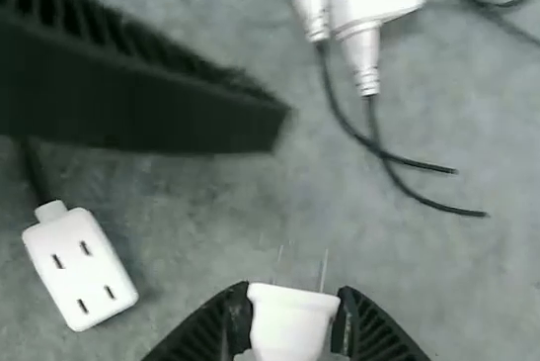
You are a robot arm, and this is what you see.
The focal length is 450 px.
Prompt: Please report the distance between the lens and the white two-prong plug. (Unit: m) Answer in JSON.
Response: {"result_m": 0.12}

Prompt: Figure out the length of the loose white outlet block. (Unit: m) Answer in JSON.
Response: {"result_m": 0.06}

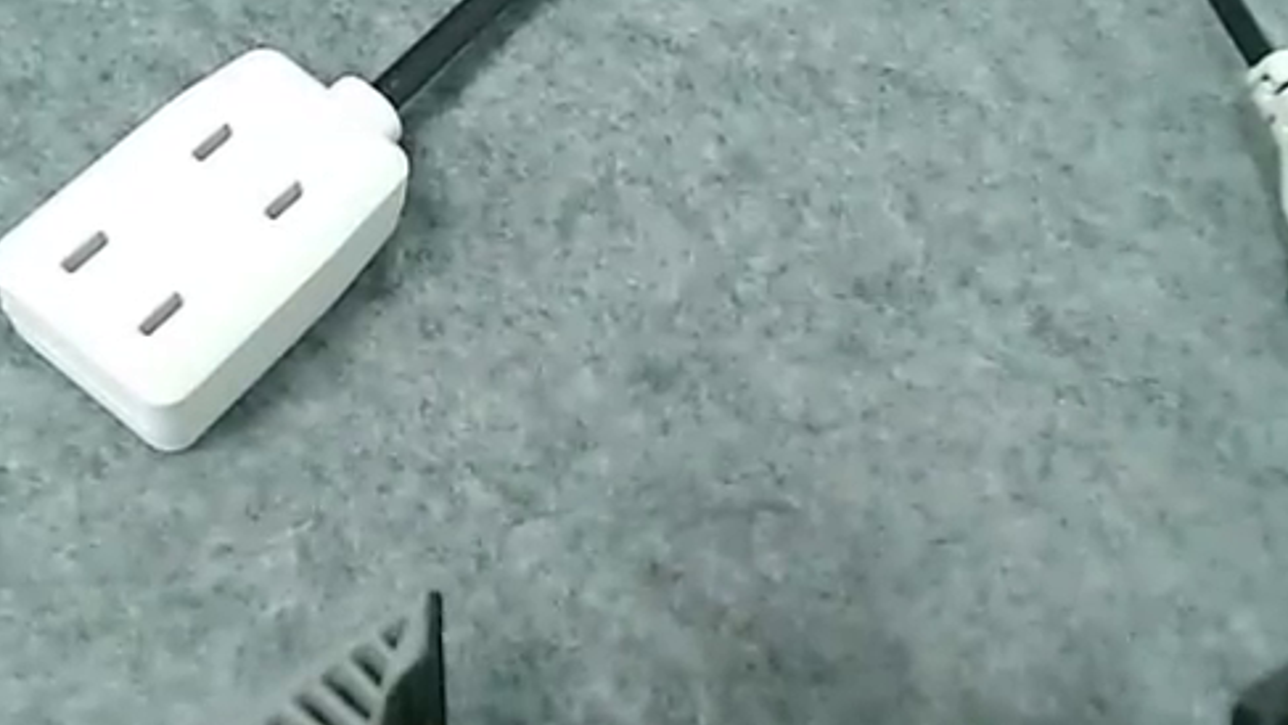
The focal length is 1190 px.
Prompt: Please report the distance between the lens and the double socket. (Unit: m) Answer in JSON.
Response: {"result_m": 0.13}

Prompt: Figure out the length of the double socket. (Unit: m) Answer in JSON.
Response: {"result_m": 0.05}

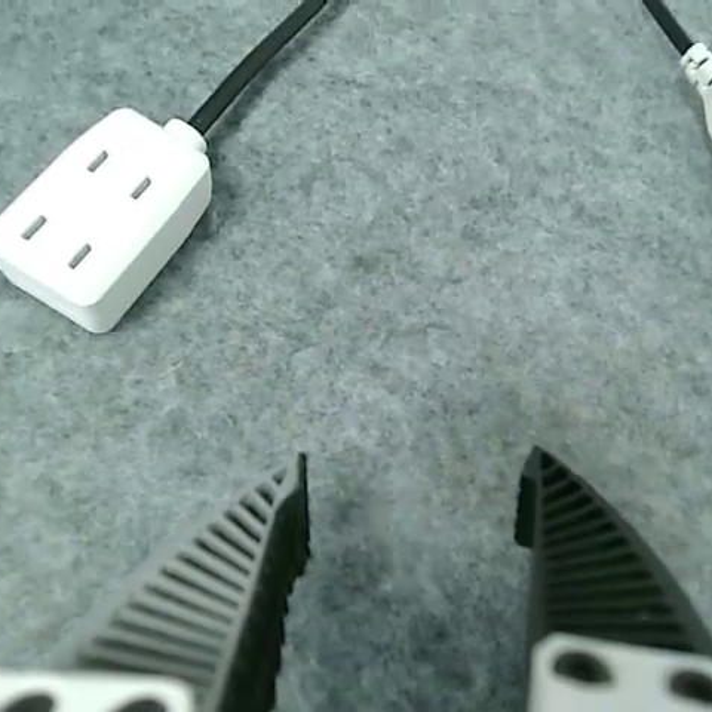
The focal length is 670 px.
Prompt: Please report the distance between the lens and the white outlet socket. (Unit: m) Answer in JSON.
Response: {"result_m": 0.14}

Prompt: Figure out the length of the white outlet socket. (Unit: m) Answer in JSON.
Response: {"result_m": 0.05}

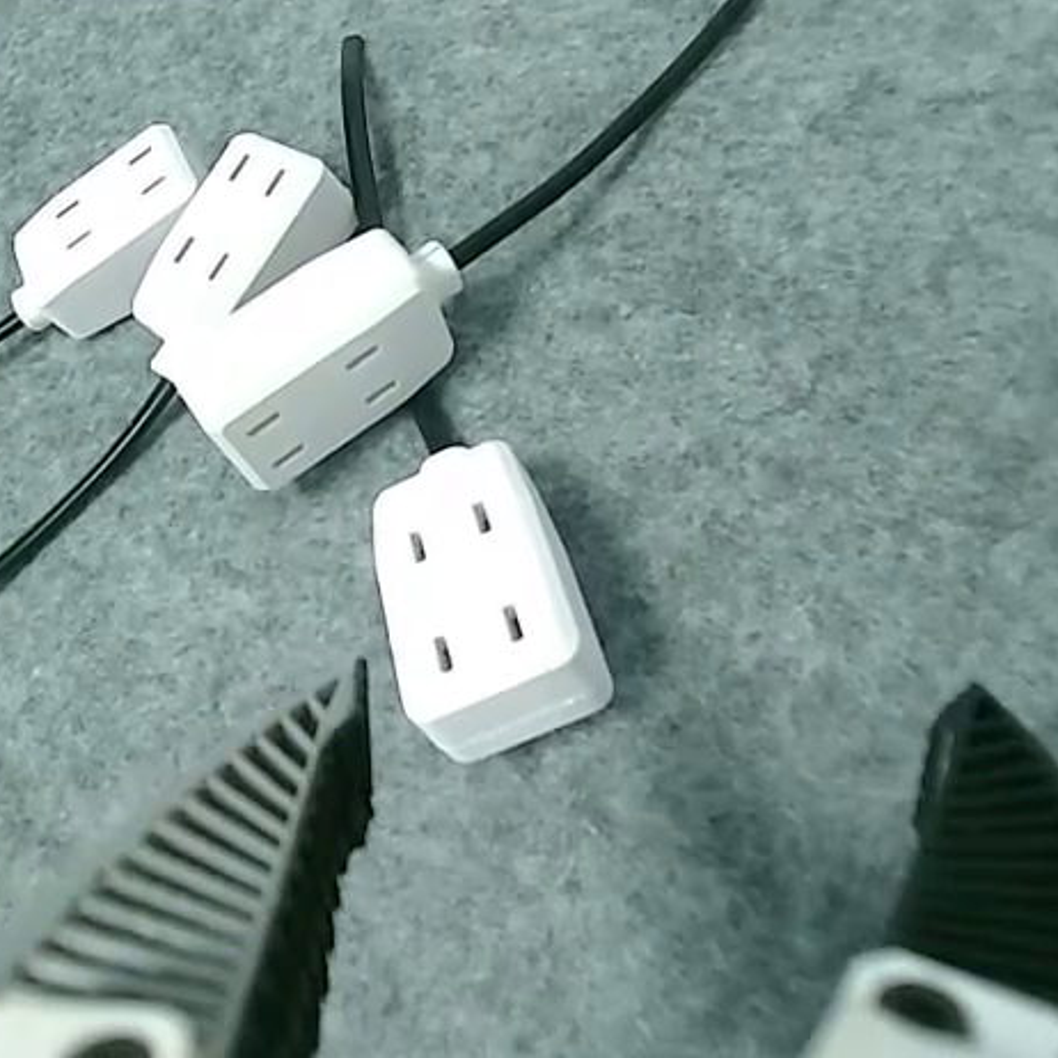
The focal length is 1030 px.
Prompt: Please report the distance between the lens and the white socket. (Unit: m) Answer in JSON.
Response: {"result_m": 0.15}

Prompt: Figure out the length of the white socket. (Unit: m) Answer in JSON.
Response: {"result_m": 0.05}

